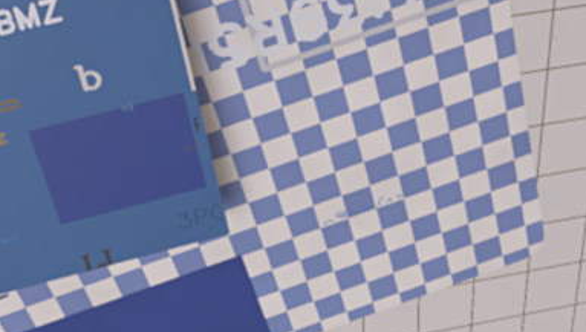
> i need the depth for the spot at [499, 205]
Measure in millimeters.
Maybe 498 millimeters.
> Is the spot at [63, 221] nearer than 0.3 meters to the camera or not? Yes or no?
no
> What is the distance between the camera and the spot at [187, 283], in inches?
Roughly 18.9 inches from the viewpoint.
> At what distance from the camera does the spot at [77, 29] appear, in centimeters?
It's roughly 37.6 centimeters from the lens.
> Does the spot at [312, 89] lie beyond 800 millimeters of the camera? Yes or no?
no
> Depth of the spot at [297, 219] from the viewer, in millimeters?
It's roughly 474 millimeters from the lens.
